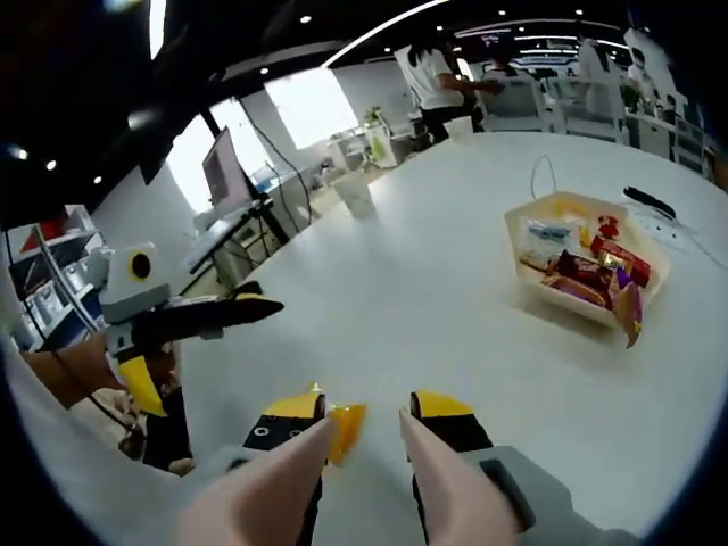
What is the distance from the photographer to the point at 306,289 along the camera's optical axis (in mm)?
353

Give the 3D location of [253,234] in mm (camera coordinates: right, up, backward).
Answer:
(-1814, 742, -3458)

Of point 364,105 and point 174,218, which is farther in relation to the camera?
point 364,105

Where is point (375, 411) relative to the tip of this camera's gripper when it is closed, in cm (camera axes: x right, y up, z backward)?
(-0.5, -4.9, -4.6)

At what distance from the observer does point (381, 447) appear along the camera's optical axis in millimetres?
148

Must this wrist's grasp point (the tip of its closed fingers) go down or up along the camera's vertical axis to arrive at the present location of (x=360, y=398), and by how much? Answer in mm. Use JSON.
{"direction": "down", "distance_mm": 44}

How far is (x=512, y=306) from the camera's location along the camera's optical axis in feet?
0.634

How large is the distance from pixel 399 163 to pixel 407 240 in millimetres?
3515

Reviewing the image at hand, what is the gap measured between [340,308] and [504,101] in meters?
1.735

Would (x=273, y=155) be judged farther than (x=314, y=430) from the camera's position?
Yes

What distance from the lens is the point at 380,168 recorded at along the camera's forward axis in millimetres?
3688

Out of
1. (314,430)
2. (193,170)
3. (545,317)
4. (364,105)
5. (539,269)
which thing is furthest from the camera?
(364,105)

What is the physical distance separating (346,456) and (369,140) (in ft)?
13.344

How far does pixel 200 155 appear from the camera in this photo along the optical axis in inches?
113.70

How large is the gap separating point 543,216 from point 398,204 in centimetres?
28.1

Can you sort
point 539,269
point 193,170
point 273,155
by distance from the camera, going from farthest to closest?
point 273,155
point 193,170
point 539,269

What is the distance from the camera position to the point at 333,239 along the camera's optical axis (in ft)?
1.464

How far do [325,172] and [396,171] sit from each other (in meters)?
3.907

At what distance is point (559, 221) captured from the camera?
0.712 ft

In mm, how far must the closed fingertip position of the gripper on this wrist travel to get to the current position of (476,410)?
77

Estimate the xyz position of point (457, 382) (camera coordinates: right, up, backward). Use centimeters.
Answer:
(6.9, -7.8, -16.6)

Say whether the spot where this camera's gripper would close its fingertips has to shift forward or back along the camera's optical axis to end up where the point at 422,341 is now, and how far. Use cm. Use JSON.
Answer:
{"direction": "forward", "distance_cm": 8.1}

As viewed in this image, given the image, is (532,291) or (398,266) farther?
(398,266)

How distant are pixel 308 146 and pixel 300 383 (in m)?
4.897

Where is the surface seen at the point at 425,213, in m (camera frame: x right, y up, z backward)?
(0.098, 0.116, -0.388)

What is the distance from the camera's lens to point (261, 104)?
3.307m

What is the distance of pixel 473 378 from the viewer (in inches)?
6.40
